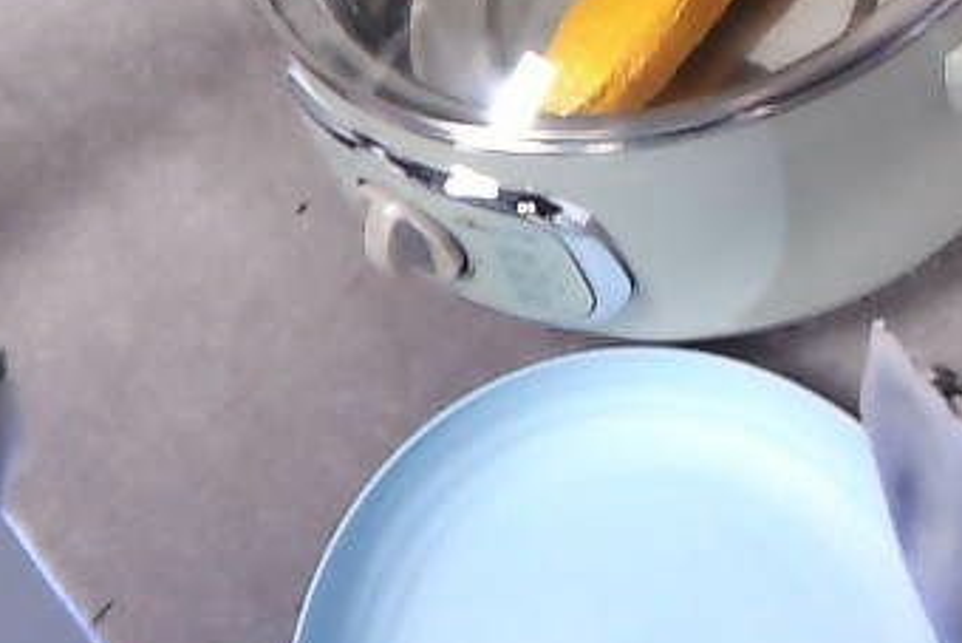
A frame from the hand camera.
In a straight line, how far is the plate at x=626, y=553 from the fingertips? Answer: 1.8 inches.
